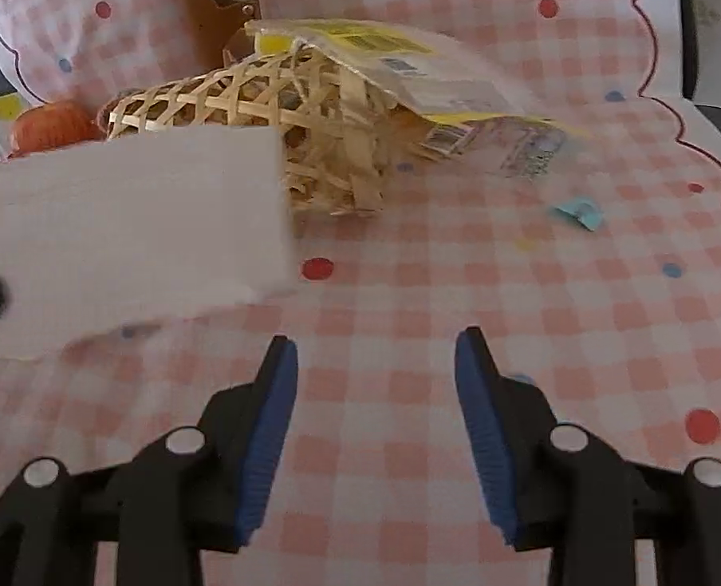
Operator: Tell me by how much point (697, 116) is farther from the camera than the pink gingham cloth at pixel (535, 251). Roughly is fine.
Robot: 6 centimetres.
